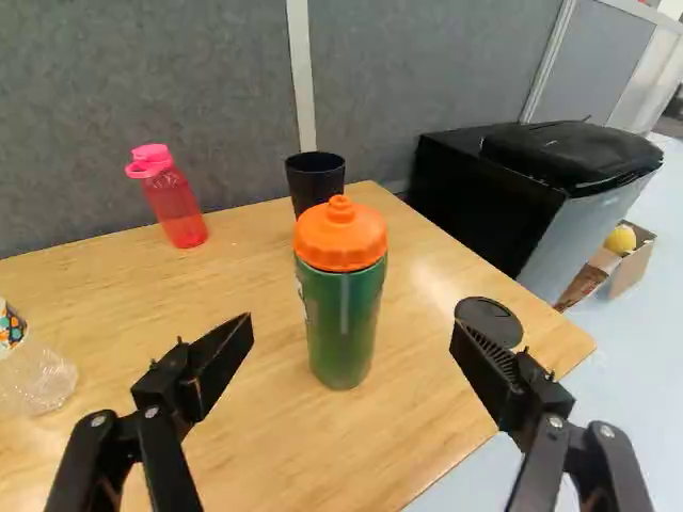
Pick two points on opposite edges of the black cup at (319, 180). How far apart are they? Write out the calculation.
True size ≈ 8.1 cm
Edges: (288, 186), (343, 176)
Apparent size = √((343 - 288)² + (186 - 176)²) = 56 px
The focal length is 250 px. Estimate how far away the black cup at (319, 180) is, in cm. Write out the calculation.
Distance = focal length · true size / apparent size = 250 · 8.1 / 56 = 36.2 cm
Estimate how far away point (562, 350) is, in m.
0.336
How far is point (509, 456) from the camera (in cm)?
80.8
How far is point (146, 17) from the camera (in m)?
0.377
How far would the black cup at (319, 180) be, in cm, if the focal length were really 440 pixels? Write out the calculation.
Distance = focal length · true size / apparent size = 440 · 8.1 / 56 = 63.6 cm
